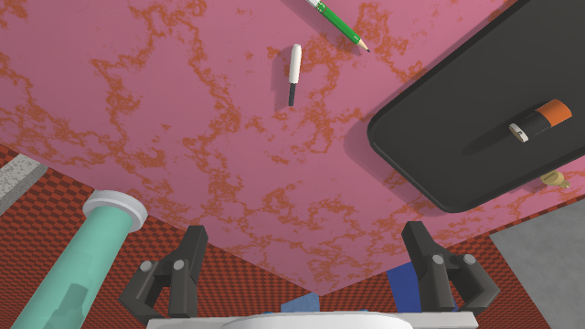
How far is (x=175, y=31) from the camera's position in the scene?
0.856ft

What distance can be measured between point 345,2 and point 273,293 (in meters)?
2.302

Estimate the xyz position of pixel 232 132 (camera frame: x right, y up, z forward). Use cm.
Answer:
(-7.8, 4.1, 34.1)

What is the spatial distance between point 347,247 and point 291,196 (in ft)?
0.620

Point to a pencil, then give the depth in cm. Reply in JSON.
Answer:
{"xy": [337, 23], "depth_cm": 25.0}

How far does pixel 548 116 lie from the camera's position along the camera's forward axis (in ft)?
0.980

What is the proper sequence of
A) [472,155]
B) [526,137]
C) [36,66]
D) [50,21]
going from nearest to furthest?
1. [50,21]
2. [36,66]
3. [526,137]
4. [472,155]

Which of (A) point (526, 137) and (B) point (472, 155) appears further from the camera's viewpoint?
(B) point (472, 155)

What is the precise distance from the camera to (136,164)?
1.232 ft

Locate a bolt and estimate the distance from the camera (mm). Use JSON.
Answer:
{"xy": [555, 179], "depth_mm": 372}

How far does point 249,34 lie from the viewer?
0.263m

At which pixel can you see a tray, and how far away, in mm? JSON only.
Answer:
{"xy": [481, 102], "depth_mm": 311}

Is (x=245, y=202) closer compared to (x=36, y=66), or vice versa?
(x=36, y=66)

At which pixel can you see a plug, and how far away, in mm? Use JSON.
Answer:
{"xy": [294, 71], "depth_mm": 278}

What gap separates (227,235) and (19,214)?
68.43 inches

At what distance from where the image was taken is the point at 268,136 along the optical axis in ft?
1.131

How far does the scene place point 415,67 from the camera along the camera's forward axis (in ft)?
0.938

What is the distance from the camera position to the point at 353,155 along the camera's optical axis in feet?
1.204

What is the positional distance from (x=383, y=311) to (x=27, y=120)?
281.0cm

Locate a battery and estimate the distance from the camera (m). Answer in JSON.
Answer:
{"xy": [540, 120], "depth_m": 0.303}

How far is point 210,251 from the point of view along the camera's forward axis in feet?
5.727

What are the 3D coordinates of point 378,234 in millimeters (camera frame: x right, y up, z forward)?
(163, -132, 492)
